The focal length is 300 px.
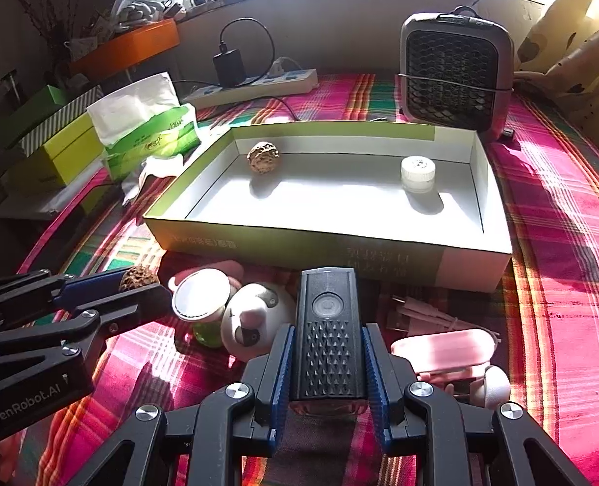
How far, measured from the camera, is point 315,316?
0.12m

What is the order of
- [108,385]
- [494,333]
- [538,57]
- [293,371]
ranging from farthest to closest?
[538,57] > [108,385] > [494,333] > [293,371]

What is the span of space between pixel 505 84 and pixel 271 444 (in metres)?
0.31

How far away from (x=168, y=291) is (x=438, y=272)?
0.14 meters

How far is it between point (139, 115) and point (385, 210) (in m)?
0.34

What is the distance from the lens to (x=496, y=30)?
0.575 feet

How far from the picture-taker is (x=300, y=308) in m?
0.12

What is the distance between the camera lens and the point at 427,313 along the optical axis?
13.9cm

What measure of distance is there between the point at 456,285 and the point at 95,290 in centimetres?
20.2

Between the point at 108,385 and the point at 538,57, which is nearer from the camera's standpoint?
the point at 108,385

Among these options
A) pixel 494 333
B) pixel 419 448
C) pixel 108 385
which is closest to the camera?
pixel 419 448

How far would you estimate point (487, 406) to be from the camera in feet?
0.30

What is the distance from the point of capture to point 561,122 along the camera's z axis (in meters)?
0.30

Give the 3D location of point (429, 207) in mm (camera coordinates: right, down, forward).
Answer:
(94, -27, 206)

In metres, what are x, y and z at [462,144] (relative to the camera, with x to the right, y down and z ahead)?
(0.140, -0.088, 0.226)

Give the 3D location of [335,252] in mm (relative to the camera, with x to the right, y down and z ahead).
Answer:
(19, 5, 164)

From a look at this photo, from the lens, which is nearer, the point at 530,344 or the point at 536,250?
the point at 530,344

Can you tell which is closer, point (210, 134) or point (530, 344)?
point (530, 344)

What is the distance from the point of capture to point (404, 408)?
7.1cm

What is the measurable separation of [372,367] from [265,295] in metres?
0.08

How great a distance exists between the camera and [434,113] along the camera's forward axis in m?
0.26

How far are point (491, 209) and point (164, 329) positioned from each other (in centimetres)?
22.4

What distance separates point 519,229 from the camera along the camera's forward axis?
0.575ft
